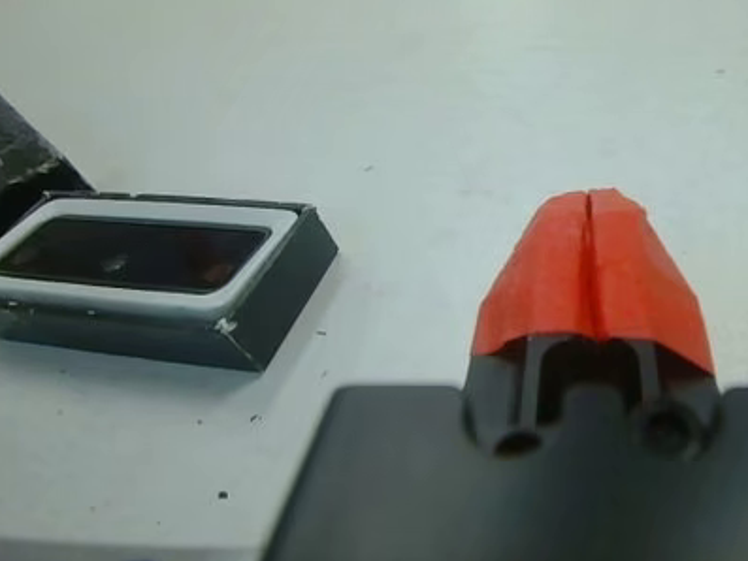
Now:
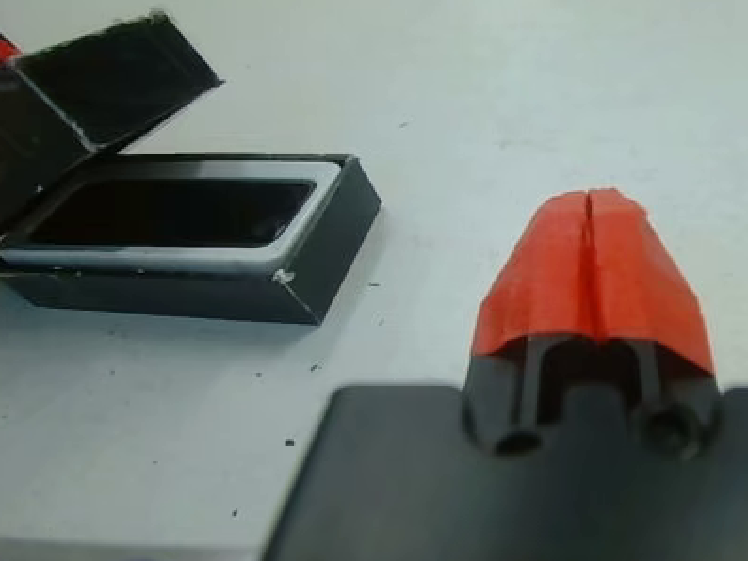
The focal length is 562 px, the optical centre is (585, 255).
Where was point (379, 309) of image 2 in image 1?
[325, 358]
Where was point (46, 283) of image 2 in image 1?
[0, 318]
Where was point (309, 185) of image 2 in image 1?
[264, 232]
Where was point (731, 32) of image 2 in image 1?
[695, 87]
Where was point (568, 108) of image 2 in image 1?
[530, 157]
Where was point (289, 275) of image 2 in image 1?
[231, 325]
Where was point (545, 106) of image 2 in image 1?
[508, 154]
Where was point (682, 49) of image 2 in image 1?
[646, 102]
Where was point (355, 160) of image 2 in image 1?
[312, 210]
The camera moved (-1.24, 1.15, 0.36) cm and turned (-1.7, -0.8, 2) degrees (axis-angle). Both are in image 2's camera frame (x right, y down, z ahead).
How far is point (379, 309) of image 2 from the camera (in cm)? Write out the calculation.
Same point in image 1: (325, 358)
Lens distortion: small
Corrected for the turn = (325, 358) rotated by (1.7, 0.8, -2) degrees = (339, 349)
Disparity in x = 339 - 379 = -40 px
Pixels from centre = 339 - 585 = -246 px
Depth = (focal length * move right - pixels from centre * move ahead) / disparity = (562 * (-1.24) - (-246) * 0.36) / (-40) = (-696.88 - (-88.56)) / (-40) = -608.32 / (-40) = 15.2 cm
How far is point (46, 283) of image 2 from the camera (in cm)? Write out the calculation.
Same point in image 1: (0, 318)
Lens distortion: too large to triangulate
Depth ≈ 15.7 cm
